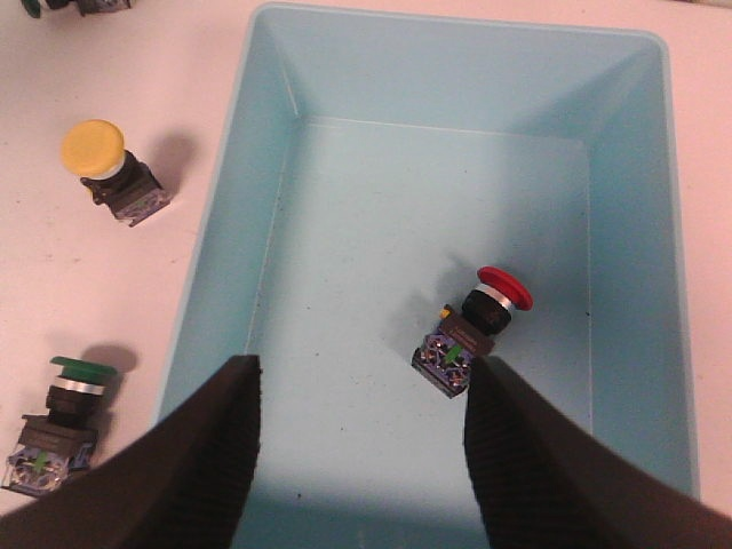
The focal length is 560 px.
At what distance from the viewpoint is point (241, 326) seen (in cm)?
35.1

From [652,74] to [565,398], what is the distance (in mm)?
193

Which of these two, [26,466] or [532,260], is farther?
[532,260]

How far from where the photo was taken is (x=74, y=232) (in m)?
0.399

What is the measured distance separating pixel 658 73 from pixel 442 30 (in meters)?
0.121

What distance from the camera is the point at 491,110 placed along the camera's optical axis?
0.388m

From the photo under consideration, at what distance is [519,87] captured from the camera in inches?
14.33

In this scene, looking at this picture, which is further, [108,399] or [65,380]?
[108,399]

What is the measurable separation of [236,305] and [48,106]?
23.9 centimetres

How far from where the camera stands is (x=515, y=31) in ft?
1.059

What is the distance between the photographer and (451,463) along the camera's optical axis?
1.100 feet

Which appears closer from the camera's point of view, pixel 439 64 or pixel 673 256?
pixel 673 256

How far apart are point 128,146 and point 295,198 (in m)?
0.135

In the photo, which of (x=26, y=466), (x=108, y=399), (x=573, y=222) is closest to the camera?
(x=26, y=466)

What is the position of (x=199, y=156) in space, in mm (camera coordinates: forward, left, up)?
(419, 121, 78)

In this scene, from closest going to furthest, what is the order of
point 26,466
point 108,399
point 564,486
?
1. point 564,486
2. point 26,466
3. point 108,399

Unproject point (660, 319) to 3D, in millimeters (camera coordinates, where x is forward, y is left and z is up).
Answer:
(277, -145, -28)

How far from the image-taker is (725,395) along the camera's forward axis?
350 mm

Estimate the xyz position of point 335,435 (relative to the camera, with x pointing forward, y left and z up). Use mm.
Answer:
(342, 16, -105)

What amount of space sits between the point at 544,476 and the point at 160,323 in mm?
338

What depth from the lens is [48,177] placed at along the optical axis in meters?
0.414

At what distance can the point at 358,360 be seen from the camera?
357 millimetres

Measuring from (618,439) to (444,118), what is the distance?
0.770ft
